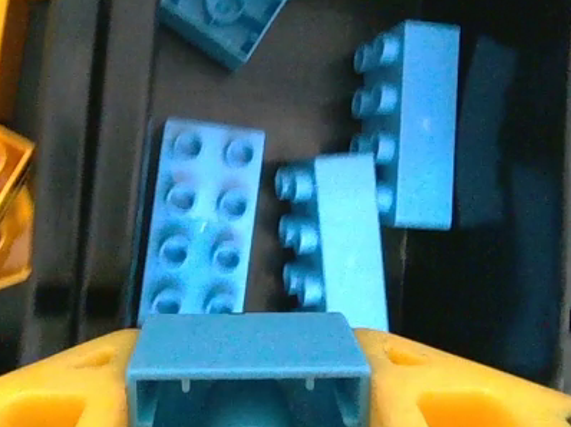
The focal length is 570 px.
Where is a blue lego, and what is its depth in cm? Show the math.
Position in the image: (246, 401)
Endpoints: (128, 401), (369, 401)
Size in the image = 369 - 128 = 241 px
Real size ~ 3.1 cm
Distance = focal length * real size / size in the image = 570 * 3.1 / 241 = 7.3 cm
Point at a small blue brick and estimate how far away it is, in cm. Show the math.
Position in the image: (208, 182)
Endpoints: (151, 220), (251, 233)
Size in the image = sqrt((251 - 151)**2 + (233 - 220)**2) = 101 px
Real size ~ 3.0 cm
Distance = focal length * real size / size in the image = 570 * 3.0 / 101 = 16.9 cm
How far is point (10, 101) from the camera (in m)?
0.170
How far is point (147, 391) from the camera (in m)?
0.075
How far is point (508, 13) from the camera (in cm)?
16.0
